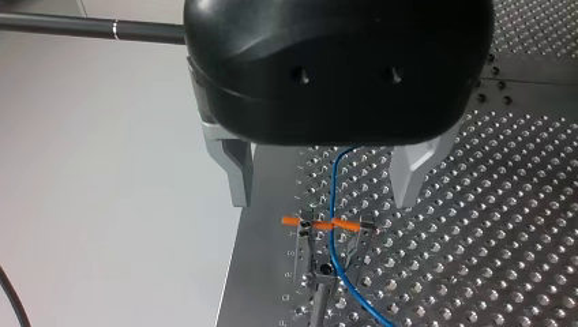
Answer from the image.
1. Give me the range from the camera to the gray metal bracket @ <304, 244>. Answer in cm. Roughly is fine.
19
